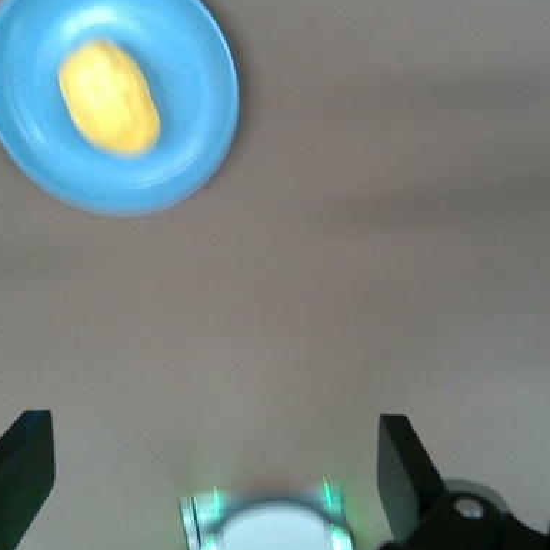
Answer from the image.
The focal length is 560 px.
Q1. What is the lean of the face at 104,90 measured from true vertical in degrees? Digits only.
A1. 83

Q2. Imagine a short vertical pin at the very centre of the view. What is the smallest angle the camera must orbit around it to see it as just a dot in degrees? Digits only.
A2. 29

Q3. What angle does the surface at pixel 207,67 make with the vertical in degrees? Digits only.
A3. 80

